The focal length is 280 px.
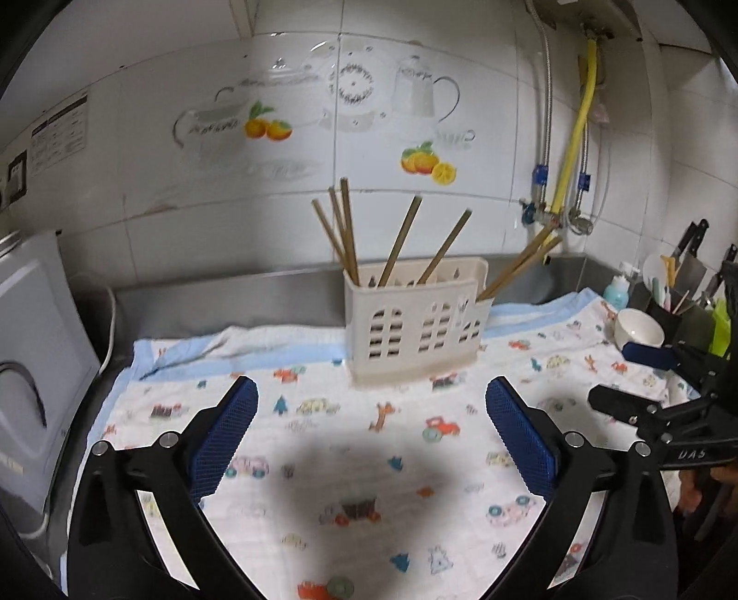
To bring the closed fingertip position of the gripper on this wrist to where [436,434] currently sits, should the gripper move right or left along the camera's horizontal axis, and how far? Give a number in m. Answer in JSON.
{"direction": "right", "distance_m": 0.072}

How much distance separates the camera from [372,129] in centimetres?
35.4

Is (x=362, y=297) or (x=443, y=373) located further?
(x=443, y=373)

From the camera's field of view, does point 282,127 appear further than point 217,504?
Yes

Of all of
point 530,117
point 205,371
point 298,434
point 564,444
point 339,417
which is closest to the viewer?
point 564,444

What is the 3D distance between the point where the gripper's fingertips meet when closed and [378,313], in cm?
17.7

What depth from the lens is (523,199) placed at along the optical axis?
478 mm

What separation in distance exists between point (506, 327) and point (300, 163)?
44.5 cm

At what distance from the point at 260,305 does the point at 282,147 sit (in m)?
0.226

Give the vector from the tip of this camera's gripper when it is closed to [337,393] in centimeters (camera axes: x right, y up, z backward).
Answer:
(-4.3, -8.3, -20.9)

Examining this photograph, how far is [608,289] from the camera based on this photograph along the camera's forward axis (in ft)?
1.569

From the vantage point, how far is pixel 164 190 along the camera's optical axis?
0.300 metres

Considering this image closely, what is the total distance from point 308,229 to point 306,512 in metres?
0.355

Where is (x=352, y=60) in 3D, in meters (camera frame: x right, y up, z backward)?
(-0.027, 0.335, -0.295)

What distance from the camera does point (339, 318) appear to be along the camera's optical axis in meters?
0.440

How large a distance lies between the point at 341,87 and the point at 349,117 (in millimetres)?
48

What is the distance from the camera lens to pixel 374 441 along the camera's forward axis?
0.279 metres

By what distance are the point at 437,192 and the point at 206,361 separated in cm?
44.3

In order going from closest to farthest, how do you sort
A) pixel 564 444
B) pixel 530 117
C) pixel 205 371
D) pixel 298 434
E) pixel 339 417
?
pixel 564 444
pixel 298 434
pixel 339 417
pixel 205 371
pixel 530 117

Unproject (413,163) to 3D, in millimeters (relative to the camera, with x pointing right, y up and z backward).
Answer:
(63, 205, -394)

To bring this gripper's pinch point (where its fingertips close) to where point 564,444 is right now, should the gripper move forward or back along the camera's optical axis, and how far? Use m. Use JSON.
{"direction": "back", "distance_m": 0.070}

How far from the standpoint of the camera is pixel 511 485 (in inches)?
8.58

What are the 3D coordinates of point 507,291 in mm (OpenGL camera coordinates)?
(279, 16, -537)

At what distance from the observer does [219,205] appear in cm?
33.9

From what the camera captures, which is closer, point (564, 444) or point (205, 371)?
point (564, 444)

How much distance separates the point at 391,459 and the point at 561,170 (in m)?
0.623

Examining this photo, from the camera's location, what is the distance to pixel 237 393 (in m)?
0.091
